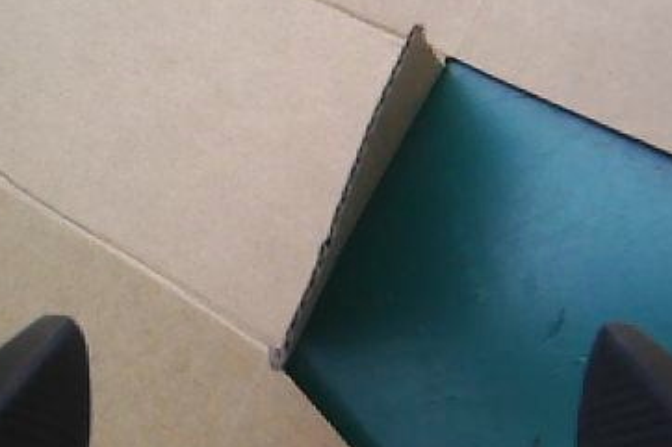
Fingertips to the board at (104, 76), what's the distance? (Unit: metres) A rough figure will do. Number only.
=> 0.21
